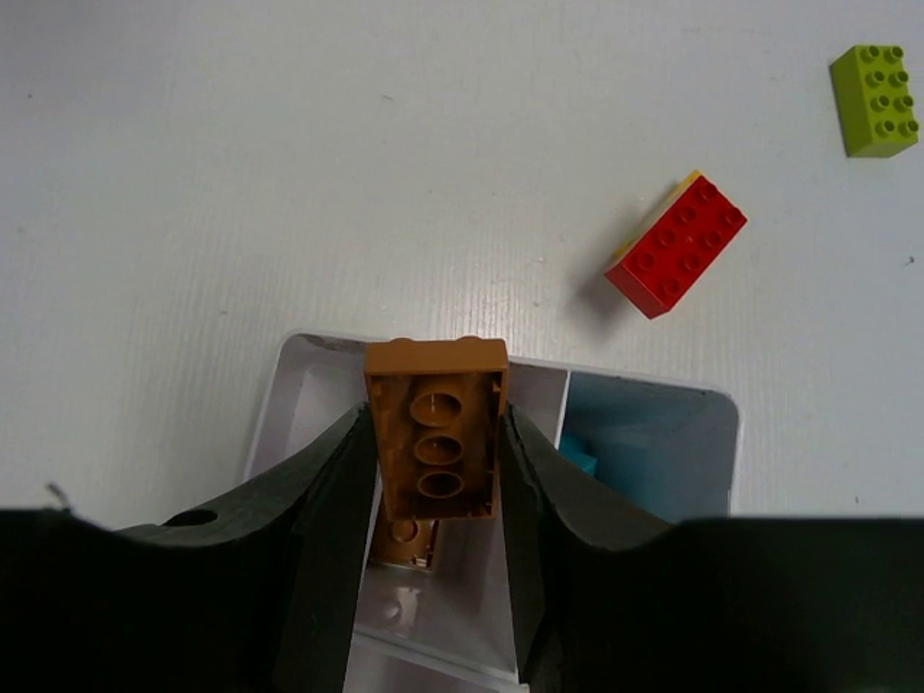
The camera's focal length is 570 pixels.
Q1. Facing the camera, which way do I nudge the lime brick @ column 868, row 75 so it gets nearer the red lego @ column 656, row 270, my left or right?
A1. right

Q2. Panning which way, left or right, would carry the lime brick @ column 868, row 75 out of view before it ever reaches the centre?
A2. left

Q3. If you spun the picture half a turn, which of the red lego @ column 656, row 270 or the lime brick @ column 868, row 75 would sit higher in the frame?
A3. the red lego

